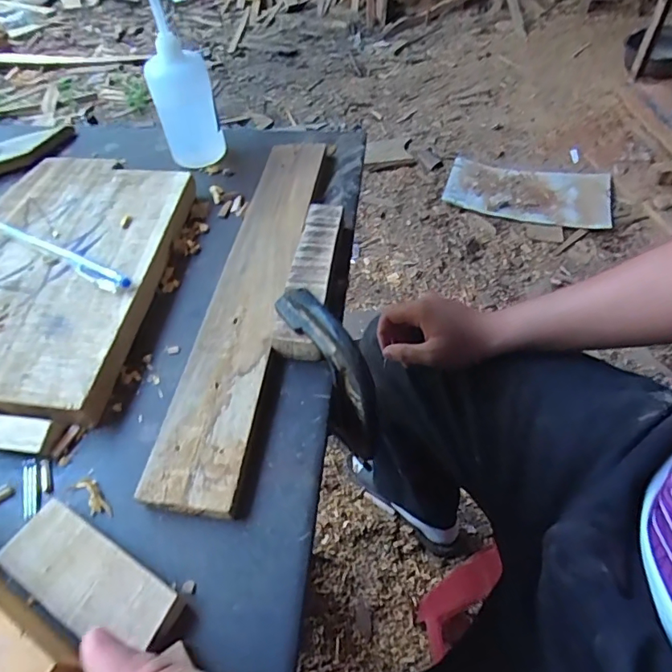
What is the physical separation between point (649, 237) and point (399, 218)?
0.779 m

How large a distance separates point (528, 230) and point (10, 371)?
1.569m

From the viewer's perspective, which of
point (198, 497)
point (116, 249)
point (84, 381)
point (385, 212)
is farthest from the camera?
point (385, 212)

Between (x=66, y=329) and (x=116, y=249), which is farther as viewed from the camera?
(x=116, y=249)

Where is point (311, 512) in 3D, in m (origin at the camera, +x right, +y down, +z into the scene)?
(-0.012, 0.086, 0.236)

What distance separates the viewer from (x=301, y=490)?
0.241 m

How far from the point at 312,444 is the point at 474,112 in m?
2.213

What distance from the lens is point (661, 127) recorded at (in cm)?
168.4

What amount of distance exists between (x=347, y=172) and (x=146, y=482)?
0.957 feet

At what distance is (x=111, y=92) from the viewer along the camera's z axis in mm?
2341

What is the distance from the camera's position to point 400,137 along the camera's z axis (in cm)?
199.6

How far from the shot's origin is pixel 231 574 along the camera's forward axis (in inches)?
8.64

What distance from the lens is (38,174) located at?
0.387 metres

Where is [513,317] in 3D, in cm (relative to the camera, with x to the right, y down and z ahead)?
(18.2, -1.9, 49.8)

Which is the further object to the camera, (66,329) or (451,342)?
(451,342)

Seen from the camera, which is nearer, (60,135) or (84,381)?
(84,381)

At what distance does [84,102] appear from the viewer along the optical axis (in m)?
2.278

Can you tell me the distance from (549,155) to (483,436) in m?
1.690

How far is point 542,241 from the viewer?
1.528m

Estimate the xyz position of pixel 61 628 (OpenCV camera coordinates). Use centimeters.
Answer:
(-11.2, 11.9, 19.8)

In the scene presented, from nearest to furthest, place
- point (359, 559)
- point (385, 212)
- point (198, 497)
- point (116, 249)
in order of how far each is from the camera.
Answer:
point (198, 497) → point (116, 249) → point (359, 559) → point (385, 212)

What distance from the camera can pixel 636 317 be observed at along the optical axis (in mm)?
448

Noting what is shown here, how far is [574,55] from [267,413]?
8.910 ft
